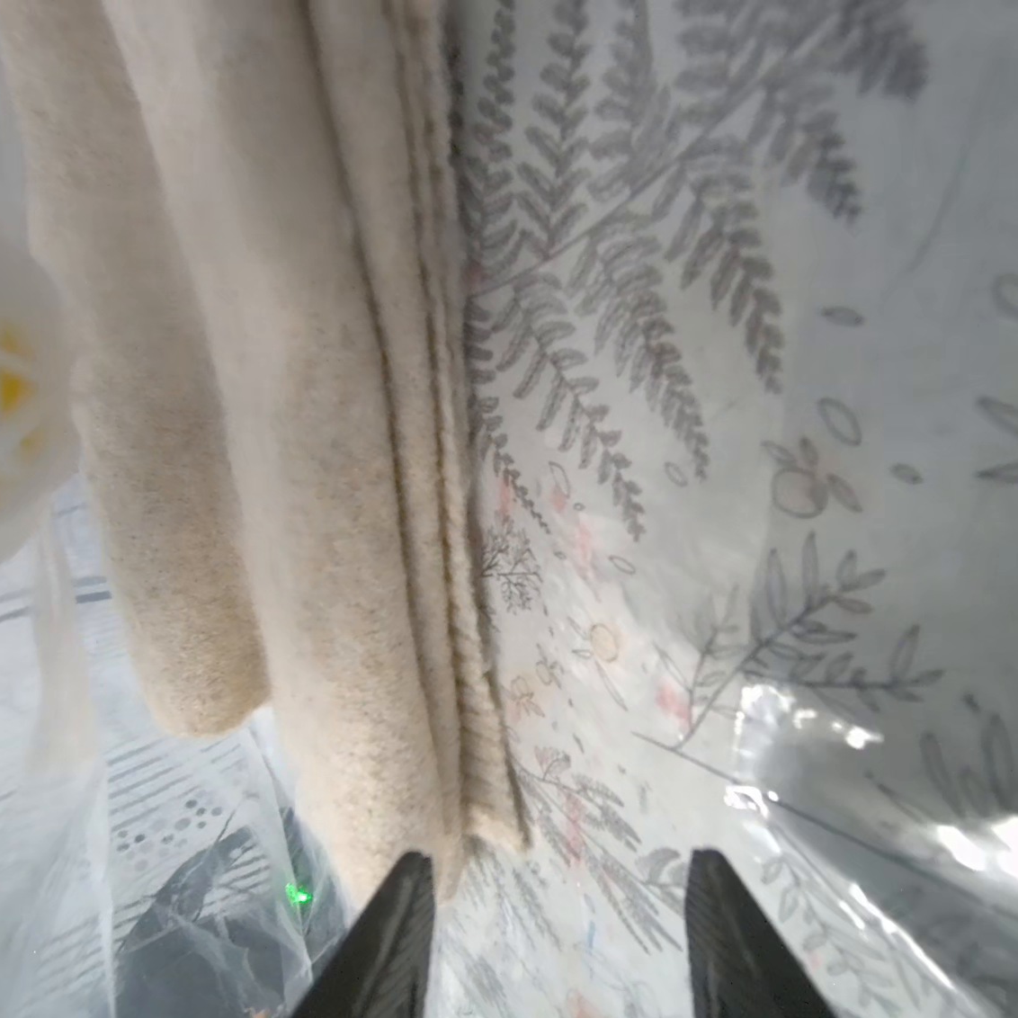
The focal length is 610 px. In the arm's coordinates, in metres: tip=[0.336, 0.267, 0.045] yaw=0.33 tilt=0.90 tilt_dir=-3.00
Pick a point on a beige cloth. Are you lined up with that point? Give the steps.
Beige cloth: pixel (289, 137)
Spot straight below the gripper: (701, 789)
Offset right in the image ≈ -0.079 m
Offset up in the image ≈ 0.111 m
Image right, in the arm's axes = (cos(yaw), sin(yaw)) = (cos(0.33), sin(0.33)) = (0.946, 0.324)
Image up, in the arm's axes = (-sin(yaw), cos(yaw)) = (-0.324, 0.946)
Move = offset right * image right + offset up * image up = -0.079 * (0.946, 0.324) + 0.111 * (-0.324, 0.946) = (-0.111, 0.079) m
Goal = tip + move = (0.336, 0.267) + (-0.111, 0.079) = (0.225, 0.346) m
Length of the move = sqrt((-0.111)^2 + 0.079^2) = 0.136 m
Lined up (within 0.02 m)? 0.136 >= 0.02, so no
